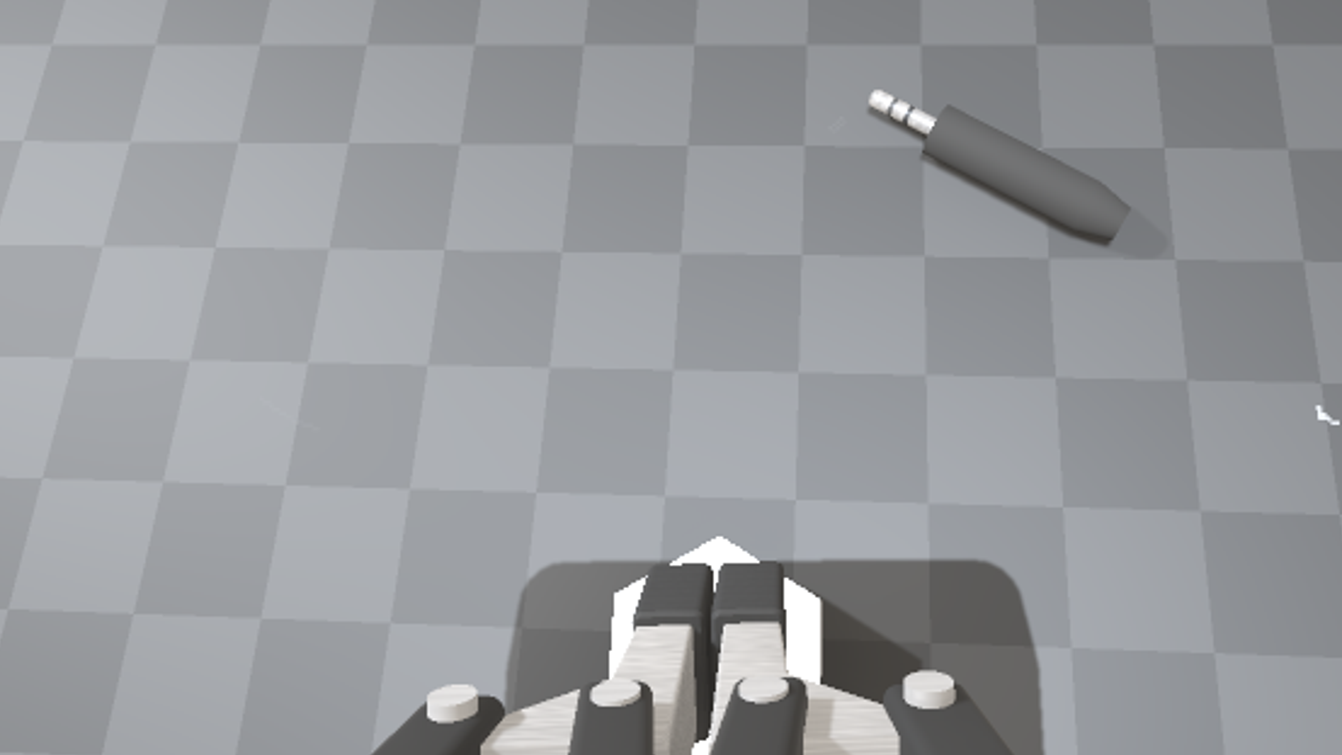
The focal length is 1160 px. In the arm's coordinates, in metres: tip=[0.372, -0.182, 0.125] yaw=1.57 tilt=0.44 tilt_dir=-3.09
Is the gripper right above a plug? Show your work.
Plug: at (1013, 168)
Going straight down, the gripper lands at: (745, 642)
Gap right in the image ≈ 0.052 m
Gap up in the image ≈ 0.080 m
Image right, in the arm's axes = (cos(yaw), sin(yaw)) = (cos(1.57), sin(1.57)) = (0.001, 1.000)
Image up, in the arm's axes = (-sin(yaw), cos(yaw)) = (-1.000, 0.001)
Move = gap right × image right + gap up × image up = 0.052 × (0.001, 1.000) + 0.080 × (-1.000, 0.001) = (-0.080, 0.052) m
Goal = tip + move = (0.372, -0.182) + (-0.080, 0.052) = (0.292, -0.130) m
Length of the move = √((-0.080)² + 0.052²) = 0.095 m
Lined up (within 0.02 m)? 0.095 ≥ 0.02, so no
